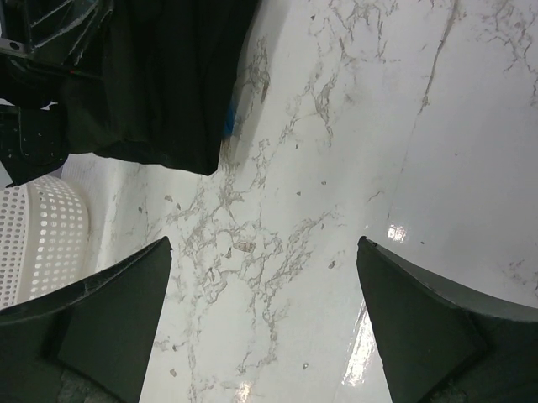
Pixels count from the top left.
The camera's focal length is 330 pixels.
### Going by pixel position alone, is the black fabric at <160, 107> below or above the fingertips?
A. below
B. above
B

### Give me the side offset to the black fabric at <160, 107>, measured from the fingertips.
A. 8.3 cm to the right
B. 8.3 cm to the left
B

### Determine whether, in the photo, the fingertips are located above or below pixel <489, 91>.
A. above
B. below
B

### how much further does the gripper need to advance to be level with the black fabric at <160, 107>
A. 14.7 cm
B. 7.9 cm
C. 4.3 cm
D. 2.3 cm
A

